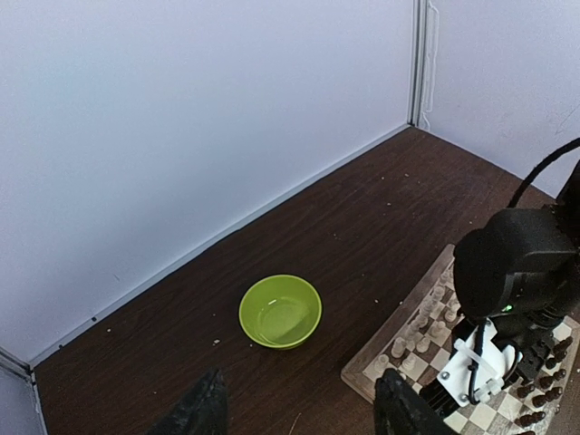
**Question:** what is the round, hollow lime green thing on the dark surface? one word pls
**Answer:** Bowl

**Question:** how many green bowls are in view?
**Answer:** Just one

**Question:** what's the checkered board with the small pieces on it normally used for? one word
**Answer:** Games

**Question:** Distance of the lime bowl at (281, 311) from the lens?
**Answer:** about 44.2 centimetres

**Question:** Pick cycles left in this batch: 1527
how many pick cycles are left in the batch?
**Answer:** 1527 pick cycles

